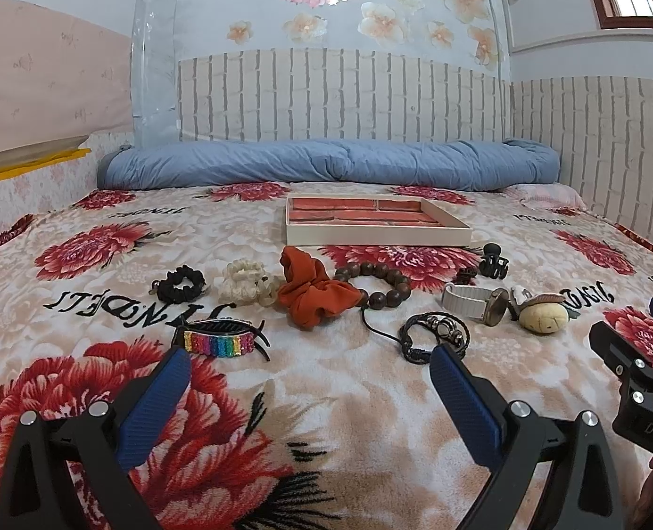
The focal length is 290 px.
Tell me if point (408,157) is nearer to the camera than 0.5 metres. no
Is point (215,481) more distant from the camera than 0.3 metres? no
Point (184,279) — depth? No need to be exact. around 0.34 metres
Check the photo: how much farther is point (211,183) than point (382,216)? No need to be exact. around 0.32 metres
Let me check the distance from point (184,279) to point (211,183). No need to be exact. around 0.72 metres
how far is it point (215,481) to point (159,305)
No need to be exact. around 0.22 metres
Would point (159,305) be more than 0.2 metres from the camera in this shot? yes
